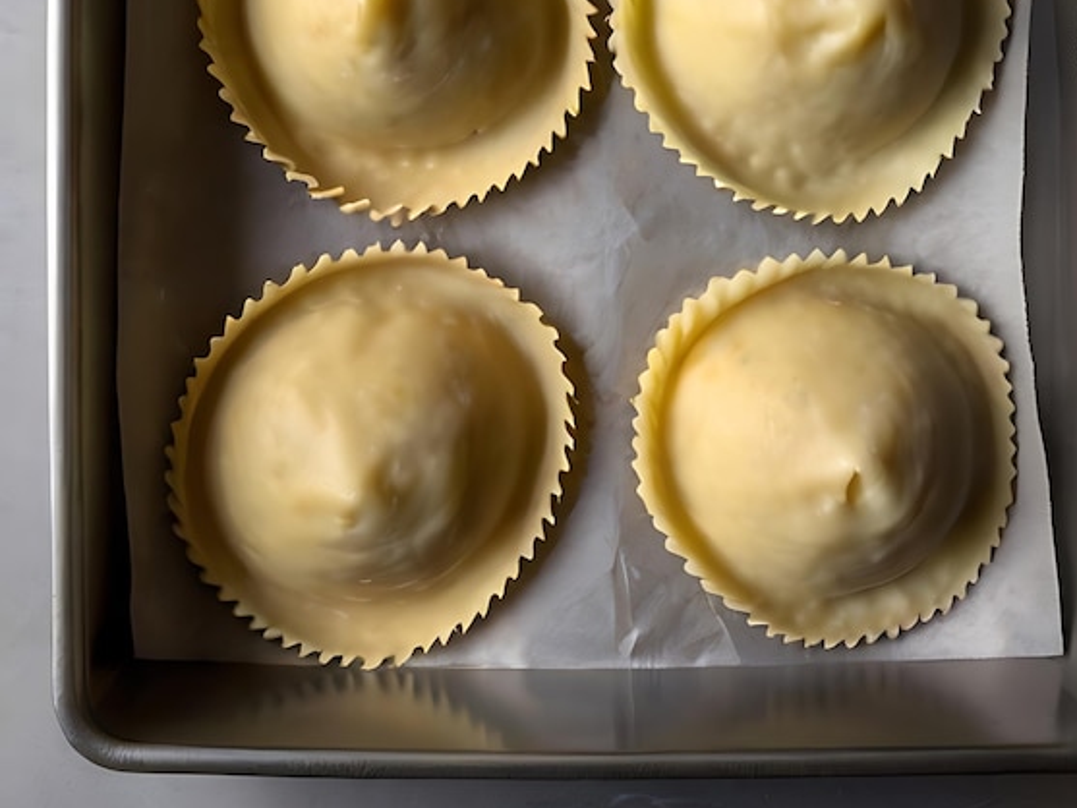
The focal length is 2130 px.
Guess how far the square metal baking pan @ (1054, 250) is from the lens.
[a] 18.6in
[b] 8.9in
[a]
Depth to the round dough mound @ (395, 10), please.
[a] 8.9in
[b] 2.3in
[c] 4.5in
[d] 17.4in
[d]
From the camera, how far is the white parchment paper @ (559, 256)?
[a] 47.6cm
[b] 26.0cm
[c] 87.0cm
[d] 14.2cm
[a]
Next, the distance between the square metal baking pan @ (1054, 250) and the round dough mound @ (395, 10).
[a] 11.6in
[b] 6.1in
[b]
